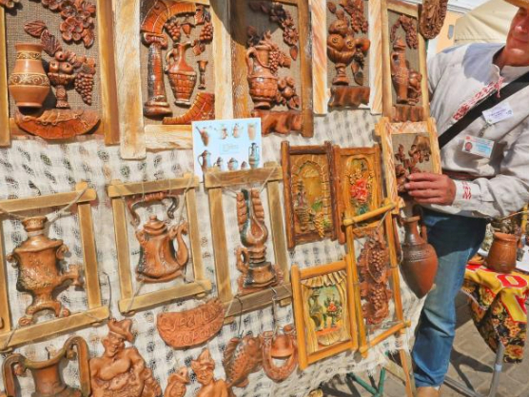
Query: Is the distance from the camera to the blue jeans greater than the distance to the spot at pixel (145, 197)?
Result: Yes
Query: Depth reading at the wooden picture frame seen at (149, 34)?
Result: 1.35 m
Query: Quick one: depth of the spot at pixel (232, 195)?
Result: 1.50 m
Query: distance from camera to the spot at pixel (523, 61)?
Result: 1.71 m
